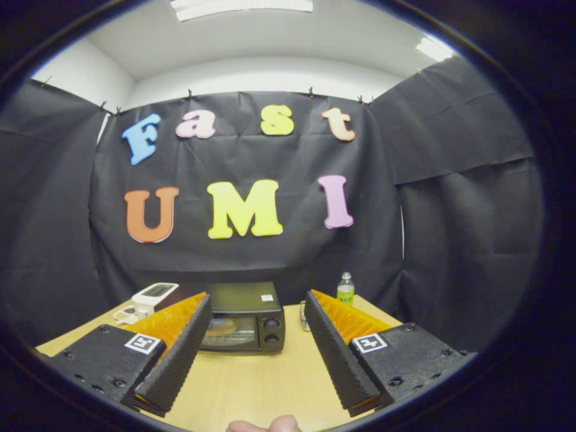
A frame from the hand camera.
Q1. Find the distance between the spot at (258, 143) and the camera. No need to be exact.
A1. 102 centimeters

Q2. Find the distance between the spot at (382, 176) and the camera. No need to be exact.
A2. 109 centimeters

Q3. Find the distance between the spot at (132, 312) and the camera. No need to be exact.
A3. 52 centimeters

Q4. Find the distance between the spot at (311, 254) and the camera. No need to be exact.
A4. 92 centimeters

